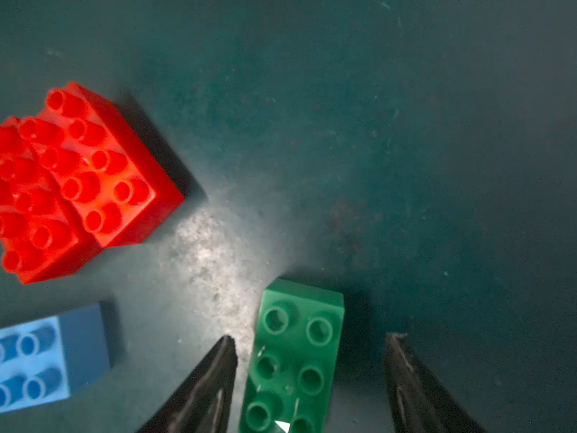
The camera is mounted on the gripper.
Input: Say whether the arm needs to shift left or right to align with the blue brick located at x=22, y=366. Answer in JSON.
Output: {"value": "left"}
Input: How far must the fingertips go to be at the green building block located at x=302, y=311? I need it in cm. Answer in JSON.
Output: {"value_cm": 1.7}
